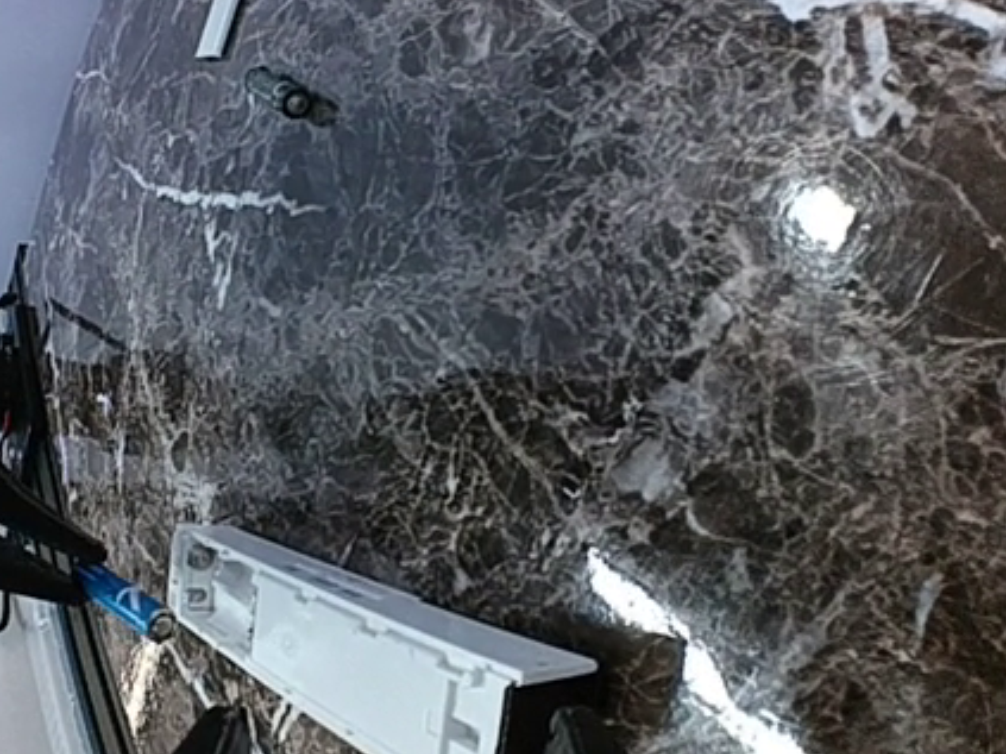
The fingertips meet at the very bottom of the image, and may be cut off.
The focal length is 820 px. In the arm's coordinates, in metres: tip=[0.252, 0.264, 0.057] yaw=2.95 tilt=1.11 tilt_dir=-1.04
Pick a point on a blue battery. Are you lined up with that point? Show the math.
Blue battery: at (122, 598)
Where the gripper would land if lowered straight down: (643, 696)
Error right in the picture ~ -0.133 m
Error up in the picture ~ 0.012 m
Picture right, in the arm's axes = (cos(yaw), sin(yaw)) = (cos(2.95), sin(2.95)) = (-0.982, 0.190)
Picture up, in the arm's axes = (-sin(yaw), cos(yaw)) = (-0.190, -0.982)
Move = error right * picture right + error up * picture up = -0.133 * (-0.982, 0.190) + 0.012 * (-0.190, -0.982) = (0.128, -0.037) m
Goal = tip + move = (0.252, 0.264) + (0.128, -0.037) = (0.380, 0.227) m
Length of the move = sqrt(0.128**2 + (-0.037)**2) = 0.133 m
Lined up (within 0.02 m)? 0.133 >= 0.02, so no
